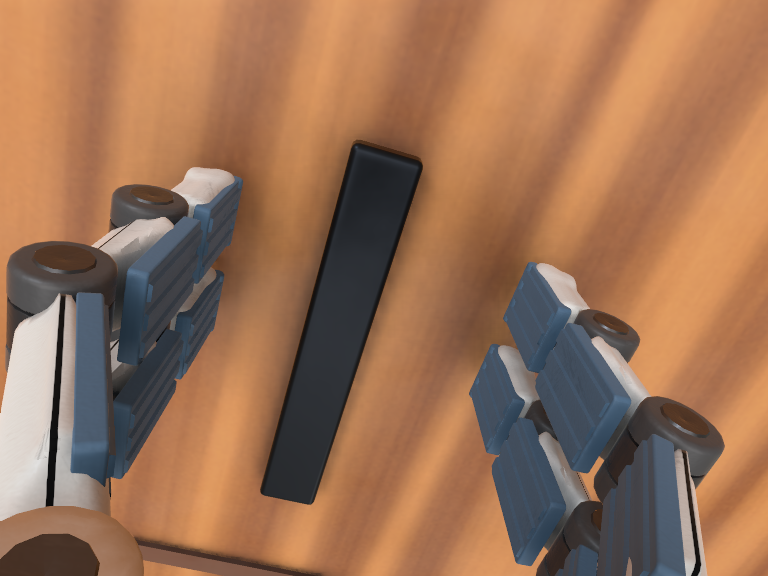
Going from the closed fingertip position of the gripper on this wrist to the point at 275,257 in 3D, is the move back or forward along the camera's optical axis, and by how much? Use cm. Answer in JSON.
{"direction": "forward", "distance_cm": 2.0}

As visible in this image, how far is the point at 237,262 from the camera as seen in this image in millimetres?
169

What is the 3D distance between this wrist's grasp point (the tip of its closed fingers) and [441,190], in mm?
44

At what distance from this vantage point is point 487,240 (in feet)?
0.55

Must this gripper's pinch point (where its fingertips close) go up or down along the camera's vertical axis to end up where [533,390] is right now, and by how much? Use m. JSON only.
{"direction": "down", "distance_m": 0.019}

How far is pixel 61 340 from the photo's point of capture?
0.236ft

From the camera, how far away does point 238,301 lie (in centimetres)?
17.5

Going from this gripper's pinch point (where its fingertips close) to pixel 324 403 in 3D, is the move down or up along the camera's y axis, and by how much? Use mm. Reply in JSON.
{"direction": "down", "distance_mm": 29}

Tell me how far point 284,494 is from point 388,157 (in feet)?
0.41

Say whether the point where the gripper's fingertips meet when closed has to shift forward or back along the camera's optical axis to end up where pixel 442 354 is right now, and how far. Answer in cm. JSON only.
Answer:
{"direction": "forward", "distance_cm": 3.6}

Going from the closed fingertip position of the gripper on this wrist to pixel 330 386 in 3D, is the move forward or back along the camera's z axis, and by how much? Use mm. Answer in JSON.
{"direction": "forward", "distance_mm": 31}

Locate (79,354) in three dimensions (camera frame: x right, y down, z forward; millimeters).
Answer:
(-38, 8, 71)

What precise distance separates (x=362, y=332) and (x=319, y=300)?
0.02 m

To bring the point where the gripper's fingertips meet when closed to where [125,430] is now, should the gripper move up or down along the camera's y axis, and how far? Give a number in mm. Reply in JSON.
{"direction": "down", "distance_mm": 18}

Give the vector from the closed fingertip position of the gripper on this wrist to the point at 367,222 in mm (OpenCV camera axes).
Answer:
(0, -27, 7)

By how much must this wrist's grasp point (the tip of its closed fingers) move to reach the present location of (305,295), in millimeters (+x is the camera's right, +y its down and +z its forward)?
(-19, -6, 26)

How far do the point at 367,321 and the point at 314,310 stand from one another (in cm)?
1.6

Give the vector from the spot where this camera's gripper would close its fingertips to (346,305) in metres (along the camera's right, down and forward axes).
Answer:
(-0.006, -0.004, 0.018)

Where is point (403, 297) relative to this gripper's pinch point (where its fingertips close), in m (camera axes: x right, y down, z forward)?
(0.011, -0.006, 0.026)

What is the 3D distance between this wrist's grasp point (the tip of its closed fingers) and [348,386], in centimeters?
3.9
